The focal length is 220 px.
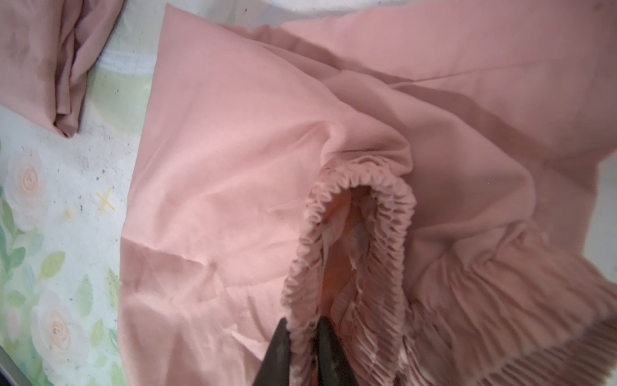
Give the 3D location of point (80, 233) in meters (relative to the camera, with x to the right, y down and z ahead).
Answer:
(-0.258, 0.042, 0.241)

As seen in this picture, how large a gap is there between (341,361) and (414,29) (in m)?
0.145

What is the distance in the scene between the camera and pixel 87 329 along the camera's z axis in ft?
0.788

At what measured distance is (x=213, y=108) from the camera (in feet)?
0.368

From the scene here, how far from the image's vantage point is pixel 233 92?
0.110 meters

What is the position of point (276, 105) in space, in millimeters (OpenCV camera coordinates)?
(-15, -37, 103)

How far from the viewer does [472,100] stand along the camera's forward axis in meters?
0.113

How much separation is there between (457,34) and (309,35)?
77mm

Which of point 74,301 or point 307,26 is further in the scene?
point 74,301

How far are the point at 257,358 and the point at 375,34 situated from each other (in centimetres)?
19.2

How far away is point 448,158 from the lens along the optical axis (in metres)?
0.103

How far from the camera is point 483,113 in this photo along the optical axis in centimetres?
11.1

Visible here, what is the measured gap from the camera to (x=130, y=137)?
0.714ft

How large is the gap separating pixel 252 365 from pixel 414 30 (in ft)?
0.662

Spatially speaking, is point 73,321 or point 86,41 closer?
point 86,41

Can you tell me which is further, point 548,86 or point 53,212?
point 53,212

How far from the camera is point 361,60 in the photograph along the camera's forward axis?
5.00 inches

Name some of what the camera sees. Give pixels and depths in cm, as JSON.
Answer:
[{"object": "gathered pink garment", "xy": [233, 166], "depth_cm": 11.8}]
